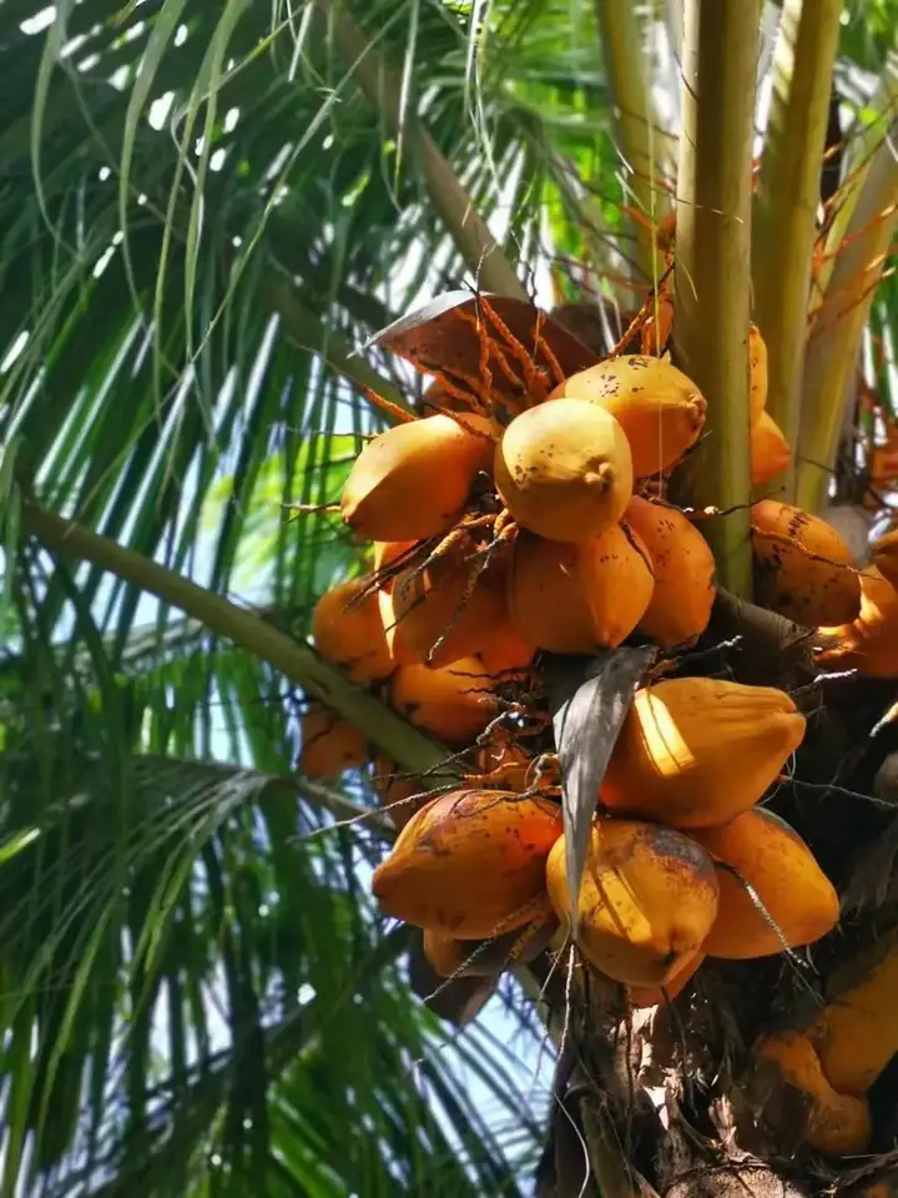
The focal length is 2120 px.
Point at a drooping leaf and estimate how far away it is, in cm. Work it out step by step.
Pixel: (588, 735)
Edge pixels: (573, 930), (605, 650)
Span in pixels = √((605 − 573)² + (930 − 650)²) = 282 px
True span ≈ 25.6 cm
Depth = focal length × true span ÷ span in pixels = 2120 × 25.6 ÷ 282 = 192.5 cm
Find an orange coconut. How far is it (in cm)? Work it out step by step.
Pixel: (700, 750)
Edge pixels: (600, 790), (800, 713)
Span in pixels = √((800 − 600)² + (790 − 713)²) = 214 px
True span ≈ 20.0 cm
Depth = focal length × true span ÷ span in pixels = 2120 × 20.0 ÷ 214 = 198.1 cm
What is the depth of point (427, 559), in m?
2.09
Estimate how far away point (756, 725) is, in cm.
197.3
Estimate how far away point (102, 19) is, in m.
2.85
